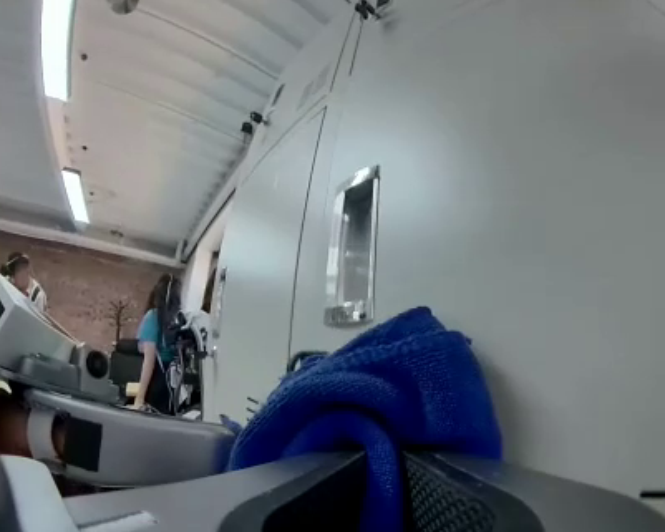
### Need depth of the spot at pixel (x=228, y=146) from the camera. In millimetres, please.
Somewhere near 2304 millimetres.

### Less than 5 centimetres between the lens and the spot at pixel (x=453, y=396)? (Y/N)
N

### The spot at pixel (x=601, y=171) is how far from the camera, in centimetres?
Estimated at 6.1 centimetres.

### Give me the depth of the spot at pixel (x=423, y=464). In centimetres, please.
Around 6.6 centimetres.

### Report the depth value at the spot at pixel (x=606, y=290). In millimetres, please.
About 52 millimetres.

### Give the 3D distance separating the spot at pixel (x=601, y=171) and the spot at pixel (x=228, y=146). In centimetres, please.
Looks like 271.4 centimetres.

